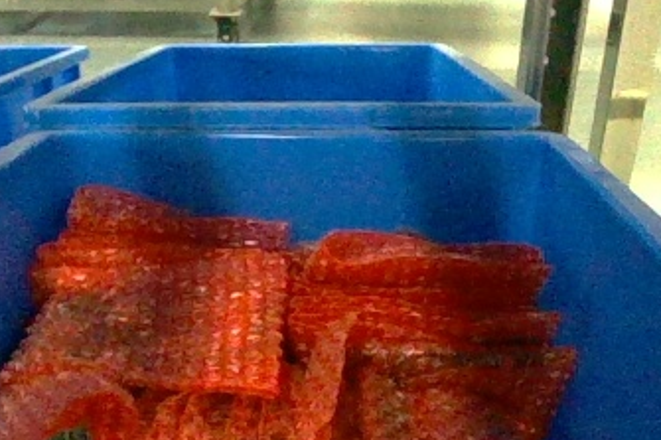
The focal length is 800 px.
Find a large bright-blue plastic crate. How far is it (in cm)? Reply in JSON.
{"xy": [310, 83], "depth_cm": 95.5}
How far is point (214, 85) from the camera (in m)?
0.952
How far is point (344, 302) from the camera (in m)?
0.428
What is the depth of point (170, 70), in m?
0.920
